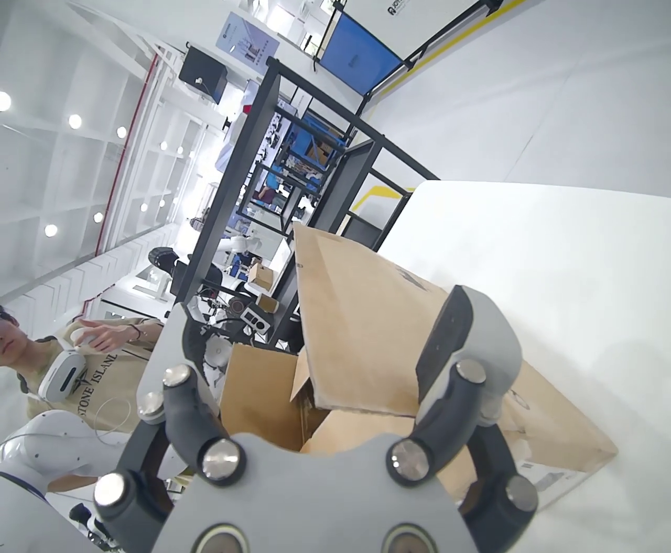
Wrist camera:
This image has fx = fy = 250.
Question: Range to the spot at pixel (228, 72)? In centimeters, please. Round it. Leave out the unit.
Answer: 331

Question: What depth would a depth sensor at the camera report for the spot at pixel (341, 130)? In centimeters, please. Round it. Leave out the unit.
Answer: 323

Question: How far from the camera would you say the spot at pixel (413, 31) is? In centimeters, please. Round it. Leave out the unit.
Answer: 218

